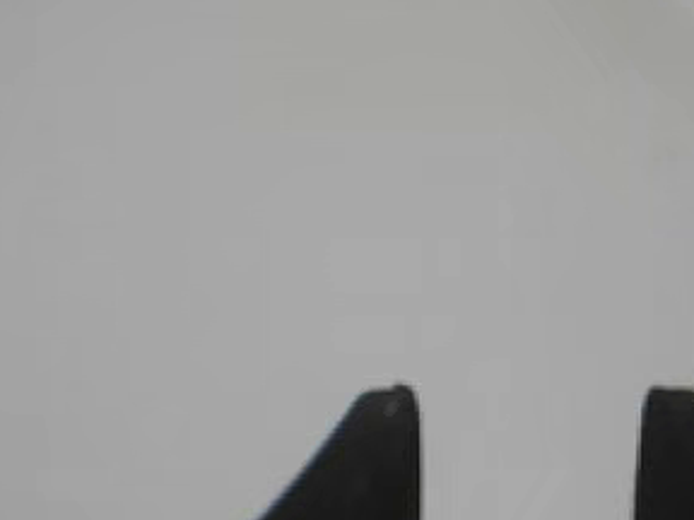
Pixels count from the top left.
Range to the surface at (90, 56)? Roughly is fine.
I'd estimate 53 cm.
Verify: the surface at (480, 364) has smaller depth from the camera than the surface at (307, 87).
Yes.
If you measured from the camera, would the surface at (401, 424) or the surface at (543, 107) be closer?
Looks like the surface at (401, 424).
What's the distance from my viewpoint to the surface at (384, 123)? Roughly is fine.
About 48 cm from the camera.
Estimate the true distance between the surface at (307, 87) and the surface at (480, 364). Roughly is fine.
Looks like 15 cm.
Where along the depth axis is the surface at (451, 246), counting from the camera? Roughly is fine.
Roughly 43 cm from the viewpoint.
